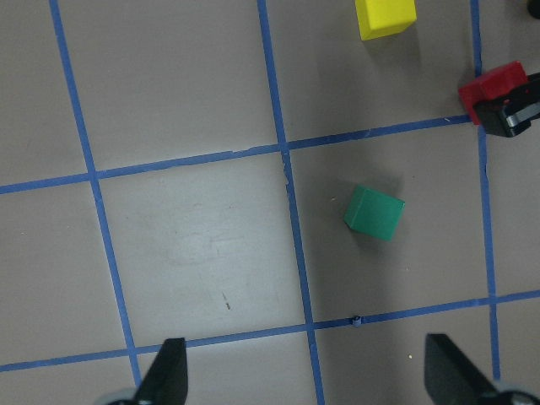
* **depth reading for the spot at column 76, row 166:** 48.4 cm.
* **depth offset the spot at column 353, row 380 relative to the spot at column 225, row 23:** 7.7 cm.
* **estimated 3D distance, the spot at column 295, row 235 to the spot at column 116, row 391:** 33.0 cm.
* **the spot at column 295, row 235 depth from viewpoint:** 49.7 cm.
